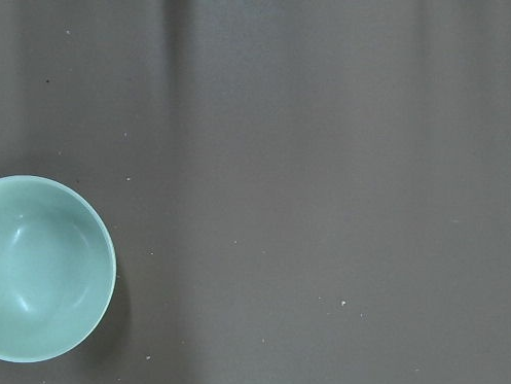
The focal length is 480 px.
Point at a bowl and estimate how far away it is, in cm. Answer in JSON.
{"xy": [25, 257], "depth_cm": 39.3}
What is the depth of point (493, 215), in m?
0.378
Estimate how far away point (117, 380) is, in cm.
39.9
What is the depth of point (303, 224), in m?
0.386
